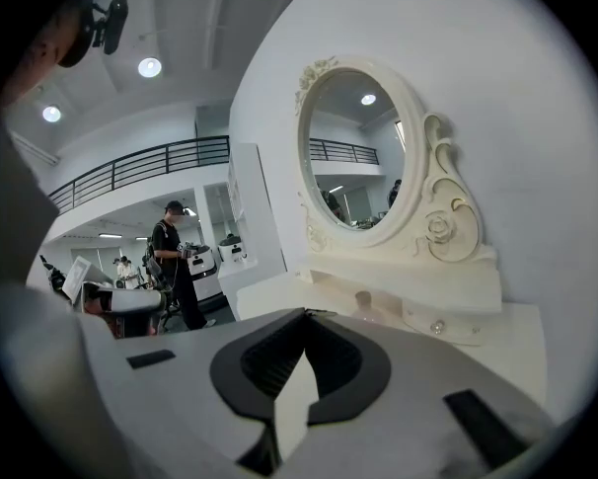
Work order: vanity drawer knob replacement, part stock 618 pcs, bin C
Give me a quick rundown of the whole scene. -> A gripper with dark jaws is in front of a cream vanity that has an ornate mirror against a pale wall. Off to the left is a big open room with people and equipment, and an upper level with a black railing runs above it. Round ceiling lights are on.
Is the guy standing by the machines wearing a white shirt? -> No, it's black.
Which would the camera see as farther away: the person at (174, 263) or pixel (181, 315)? -> Pixel (181, 315).
From the camera, how far is pixel (296, 289)? (Unit: metres) -> Around 0.62 m.
How far is the container at (363, 302) from me, looking through this camera? (Unit: metres) -> Around 0.27 m.
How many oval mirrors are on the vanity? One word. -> One
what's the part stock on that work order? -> 618 pcs
